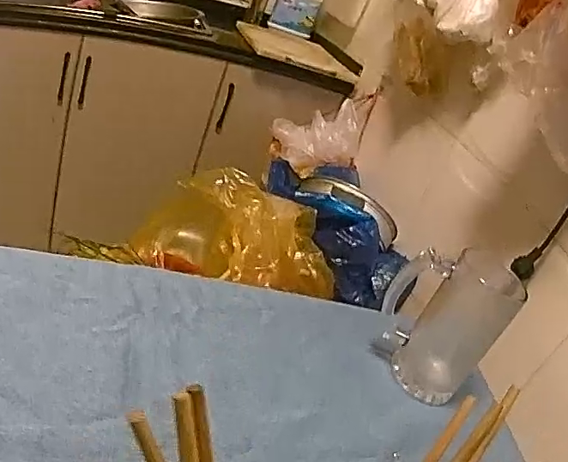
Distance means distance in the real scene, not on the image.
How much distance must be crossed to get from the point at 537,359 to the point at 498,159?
0.341m

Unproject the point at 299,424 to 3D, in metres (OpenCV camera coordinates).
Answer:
(0.014, 0.162, 0.424)

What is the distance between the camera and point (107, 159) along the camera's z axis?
137.4 centimetres

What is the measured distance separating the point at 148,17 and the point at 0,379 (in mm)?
1208

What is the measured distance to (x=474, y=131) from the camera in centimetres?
91.5

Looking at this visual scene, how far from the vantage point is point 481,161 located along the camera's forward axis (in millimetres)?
884

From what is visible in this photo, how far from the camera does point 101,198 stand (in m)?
1.438

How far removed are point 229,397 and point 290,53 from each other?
3.707 ft

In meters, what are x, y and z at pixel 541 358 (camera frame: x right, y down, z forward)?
(0.367, 0.157, 0.667)

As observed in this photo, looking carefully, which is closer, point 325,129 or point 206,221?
point 206,221

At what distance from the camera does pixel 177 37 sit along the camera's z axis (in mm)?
1244

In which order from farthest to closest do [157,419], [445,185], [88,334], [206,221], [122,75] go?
[122,75]
[445,185]
[206,221]
[88,334]
[157,419]

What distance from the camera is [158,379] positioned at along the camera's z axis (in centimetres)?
40.6

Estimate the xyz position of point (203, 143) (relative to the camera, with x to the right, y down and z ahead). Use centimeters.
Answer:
(-21.1, -24.1, 141.7)

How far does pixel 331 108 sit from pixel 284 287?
71.2 centimetres

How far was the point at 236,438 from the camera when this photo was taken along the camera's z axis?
15.20 inches

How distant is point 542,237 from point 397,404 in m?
0.391

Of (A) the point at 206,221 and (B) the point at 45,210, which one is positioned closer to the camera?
(A) the point at 206,221

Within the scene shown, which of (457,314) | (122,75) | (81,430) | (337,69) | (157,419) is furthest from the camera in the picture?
(337,69)

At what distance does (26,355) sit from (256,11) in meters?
1.555

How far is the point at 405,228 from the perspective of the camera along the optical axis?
1059 millimetres

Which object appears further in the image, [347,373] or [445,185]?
[445,185]

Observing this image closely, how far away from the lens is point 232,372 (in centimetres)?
44.8
